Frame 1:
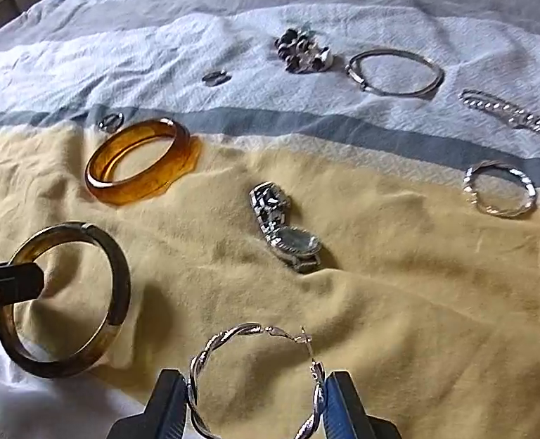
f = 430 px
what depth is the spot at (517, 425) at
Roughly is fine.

0.12 m from the camera.

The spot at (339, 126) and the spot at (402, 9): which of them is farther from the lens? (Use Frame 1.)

The spot at (402, 9) lies farther out.

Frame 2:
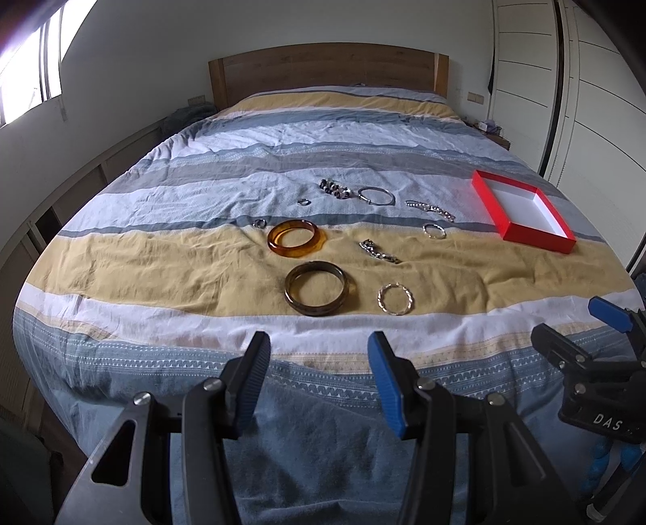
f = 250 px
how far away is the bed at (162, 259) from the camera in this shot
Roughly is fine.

The camera is 0.34 m from the bed at (162, 259).

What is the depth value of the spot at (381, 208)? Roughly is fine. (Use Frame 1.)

Maybe 0.20 m.

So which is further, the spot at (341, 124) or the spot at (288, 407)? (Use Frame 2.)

The spot at (341, 124) is deeper.

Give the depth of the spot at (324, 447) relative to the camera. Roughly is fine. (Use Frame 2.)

I'd say 0.15 m.

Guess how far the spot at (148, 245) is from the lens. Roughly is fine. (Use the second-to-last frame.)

It's 0.21 m away.

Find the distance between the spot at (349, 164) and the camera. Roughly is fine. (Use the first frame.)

0.23 m from the camera.

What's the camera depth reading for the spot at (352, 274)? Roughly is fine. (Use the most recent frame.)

I'd estimate 0.30 m.

